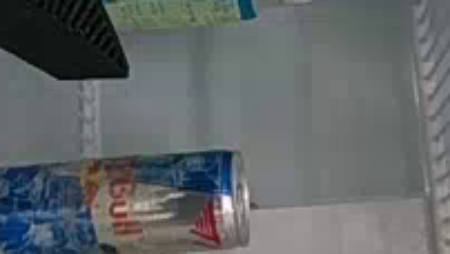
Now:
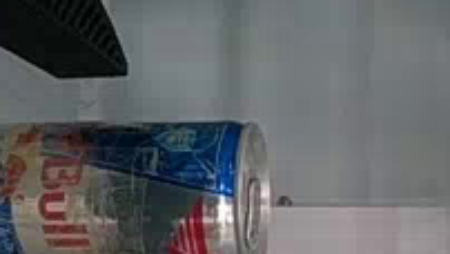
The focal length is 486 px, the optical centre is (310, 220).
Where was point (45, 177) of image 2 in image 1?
[112, 192]
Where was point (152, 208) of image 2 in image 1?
[181, 206]
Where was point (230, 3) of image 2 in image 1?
[199, 54]
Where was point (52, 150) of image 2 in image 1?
[113, 175]
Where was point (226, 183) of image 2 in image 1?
[226, 188]
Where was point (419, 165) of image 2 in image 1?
[354, 171]
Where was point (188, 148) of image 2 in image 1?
[200, 168]
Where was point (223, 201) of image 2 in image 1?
[226, 199]
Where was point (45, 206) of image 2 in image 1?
[113, 209]
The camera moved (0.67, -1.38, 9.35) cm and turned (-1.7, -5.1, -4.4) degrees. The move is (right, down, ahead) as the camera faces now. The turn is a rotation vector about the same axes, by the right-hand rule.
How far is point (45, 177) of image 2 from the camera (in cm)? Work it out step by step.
Match in image 1: (112, 192)
Lens distortion: small
With the camera's turn undone = (112, 192) rotated by (1.7, 5.1, 4.4) degrees = (163, 166)
Disparity in x = 163 - 45 = 118 px
Pixels from centre = 163 - 310 = -147 px
Depth = (focal length * move right - pixels from centre * move ahead) / disparity = (486 * 0.67 - (-147) * 9.35) / 118 = (325.62 - (-1374.45)) / 118 = 1700.07 / 118 = 14.4 cm
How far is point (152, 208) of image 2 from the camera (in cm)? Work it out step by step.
Match in image 1: (181, 206)
Lens distortion: small
With the camera's turn undone = (181, 206) rotated by (1.7, 5.1, 4.4) degrees = (228, 184)
Disparity in x = 228 - 152 = 76 px
Pixels from centre = 228 - 310 = -82 px
Depth = (focal length * move right - pixels from centre * move ahead) / disparity = (486 * 0.67 - (-82) * 9.35) / 76 = (325.62 - (-766.7)) / 76 = 1092.32 / 76 = 14.4 cm
